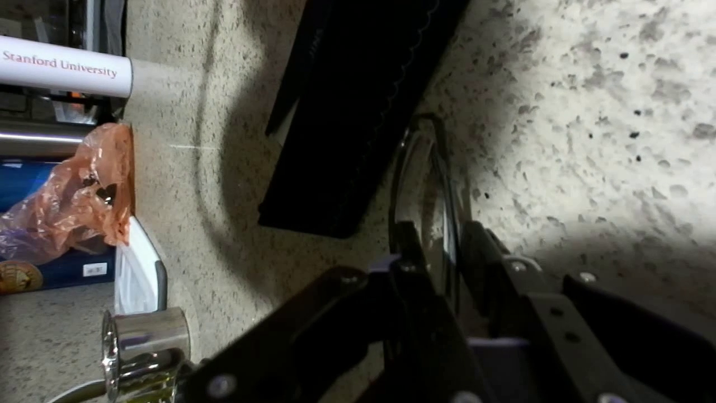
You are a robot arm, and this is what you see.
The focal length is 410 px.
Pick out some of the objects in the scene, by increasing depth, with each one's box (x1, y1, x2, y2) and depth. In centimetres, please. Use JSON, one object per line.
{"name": "silver metal cylinder", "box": [102, 307, 190, 402], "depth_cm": 48.5}
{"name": "white Stanford University tube", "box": [0, 36, 132, 98], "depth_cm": 61.8}
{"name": "white plastic container", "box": [115, 217, 166, 315], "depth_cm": 65.9}
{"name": "silver metal cylinder", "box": [0, 118, 95, 161], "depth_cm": 70.0}
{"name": "orange plastic bag", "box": [0, 124, 133, 265], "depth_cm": 73.5}
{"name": "dark blue box", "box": [0, 247, 115, 294], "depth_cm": 82.3}

